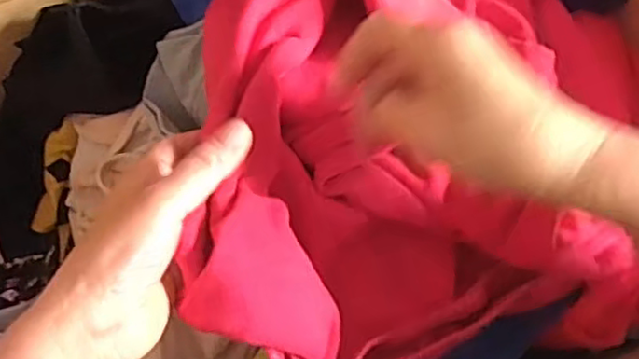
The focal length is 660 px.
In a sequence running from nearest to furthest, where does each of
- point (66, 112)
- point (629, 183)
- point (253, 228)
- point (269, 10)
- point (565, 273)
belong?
point (629, 183) → point (253, 228) → point (565, 273) → point (269, 10) → point (66, 112)

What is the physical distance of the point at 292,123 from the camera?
1.341 ft

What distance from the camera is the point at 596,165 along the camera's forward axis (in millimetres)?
283

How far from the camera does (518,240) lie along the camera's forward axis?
37.5cm

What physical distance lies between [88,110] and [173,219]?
1.034 feet

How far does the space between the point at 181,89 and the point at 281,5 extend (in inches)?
5.14

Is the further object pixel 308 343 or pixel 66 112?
pixel 66 112

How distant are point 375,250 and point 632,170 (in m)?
0.151

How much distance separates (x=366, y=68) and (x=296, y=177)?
0.282ft

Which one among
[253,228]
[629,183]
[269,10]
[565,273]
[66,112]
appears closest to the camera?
[629,183]

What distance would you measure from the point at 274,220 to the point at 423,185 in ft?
0.314

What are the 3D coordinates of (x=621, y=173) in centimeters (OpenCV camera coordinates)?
(12.2, -0.3, 28.1)

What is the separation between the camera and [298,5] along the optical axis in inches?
16.72

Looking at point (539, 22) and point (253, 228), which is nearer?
point (253, 228)

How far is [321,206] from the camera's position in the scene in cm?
38.9

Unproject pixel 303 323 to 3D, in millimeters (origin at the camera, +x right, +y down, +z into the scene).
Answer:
(-9, 74, 353)

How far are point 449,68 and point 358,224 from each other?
12.4 centimetres

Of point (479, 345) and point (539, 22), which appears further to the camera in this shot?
point (539, 22)

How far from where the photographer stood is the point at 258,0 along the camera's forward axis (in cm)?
42.0

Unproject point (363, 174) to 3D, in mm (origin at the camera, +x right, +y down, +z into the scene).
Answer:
(25, -3, 391)

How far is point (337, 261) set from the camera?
383mm

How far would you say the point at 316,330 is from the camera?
35.9 centimetres

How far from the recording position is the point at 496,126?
28.7 centimetres
